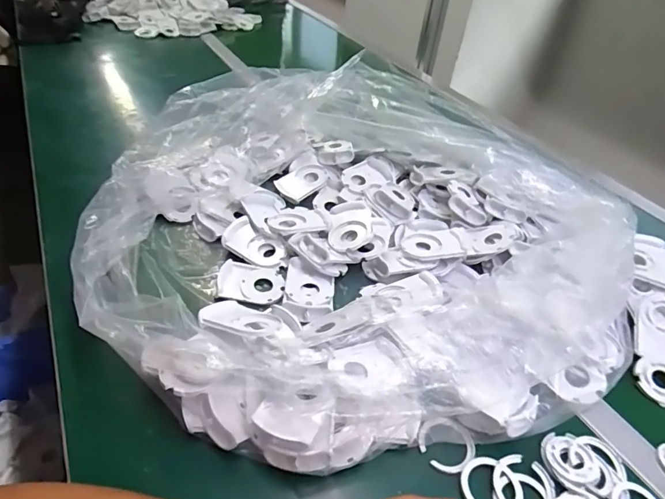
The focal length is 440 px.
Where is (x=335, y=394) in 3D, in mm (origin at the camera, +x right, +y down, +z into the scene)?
(3, 126, 384)

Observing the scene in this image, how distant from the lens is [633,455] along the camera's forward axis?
16.63 inches

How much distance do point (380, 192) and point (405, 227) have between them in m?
0.071

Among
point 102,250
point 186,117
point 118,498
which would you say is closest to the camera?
point 118,498

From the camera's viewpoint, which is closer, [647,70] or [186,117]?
[186,117]

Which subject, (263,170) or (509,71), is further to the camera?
(509,71)

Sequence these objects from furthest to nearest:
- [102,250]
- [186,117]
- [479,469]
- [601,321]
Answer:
[186,117] > [102,250] > [601,321] > [479,469]

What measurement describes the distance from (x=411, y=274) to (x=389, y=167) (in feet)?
0.829

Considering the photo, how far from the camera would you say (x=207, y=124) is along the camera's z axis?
2.422 ft

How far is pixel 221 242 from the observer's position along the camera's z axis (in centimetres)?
58.8

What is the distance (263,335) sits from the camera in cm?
43.2

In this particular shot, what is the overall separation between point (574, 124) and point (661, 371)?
77.41 inches

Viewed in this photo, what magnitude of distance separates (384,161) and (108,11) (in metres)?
1.165

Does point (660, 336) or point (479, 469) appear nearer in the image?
point (479, 469)

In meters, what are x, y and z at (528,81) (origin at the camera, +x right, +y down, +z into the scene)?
(0.912, -0.783, 2.070)

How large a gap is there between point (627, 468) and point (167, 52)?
4.609 feet

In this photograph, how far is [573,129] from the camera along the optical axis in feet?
7.064

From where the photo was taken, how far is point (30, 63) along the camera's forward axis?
1077mm

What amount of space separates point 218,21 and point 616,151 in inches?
74.11

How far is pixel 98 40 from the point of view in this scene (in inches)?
49.41

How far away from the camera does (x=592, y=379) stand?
454mm

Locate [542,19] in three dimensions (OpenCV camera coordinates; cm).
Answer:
(86.9, -95.0, 183.7)

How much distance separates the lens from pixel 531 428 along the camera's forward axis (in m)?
0.407
